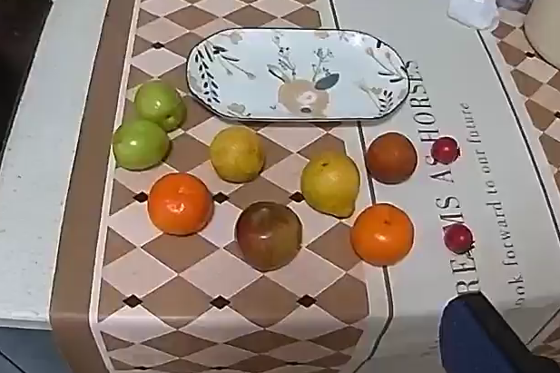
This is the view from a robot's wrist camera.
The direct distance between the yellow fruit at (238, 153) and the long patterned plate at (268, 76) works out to sixteen centimetres.
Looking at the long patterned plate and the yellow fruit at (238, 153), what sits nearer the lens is the yellow fruit.
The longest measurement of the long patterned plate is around twenty-eight centimetres.
